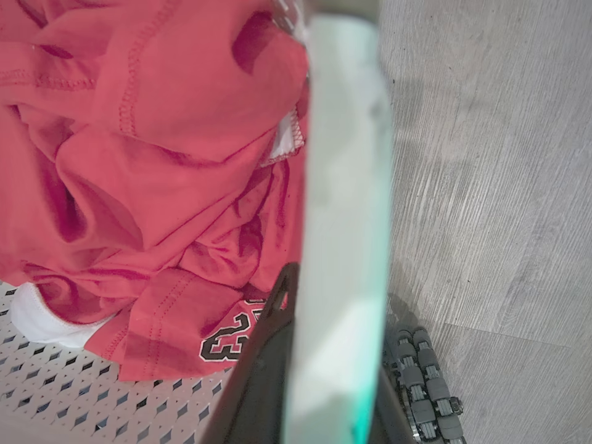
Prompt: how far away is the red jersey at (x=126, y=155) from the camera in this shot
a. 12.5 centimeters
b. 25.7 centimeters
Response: a.

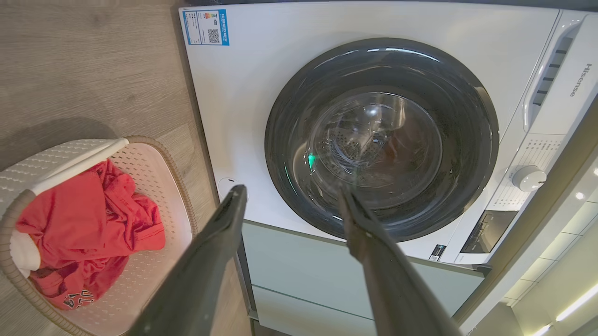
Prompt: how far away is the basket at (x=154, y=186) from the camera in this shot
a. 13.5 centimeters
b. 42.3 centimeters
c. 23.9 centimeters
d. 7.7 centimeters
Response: b.

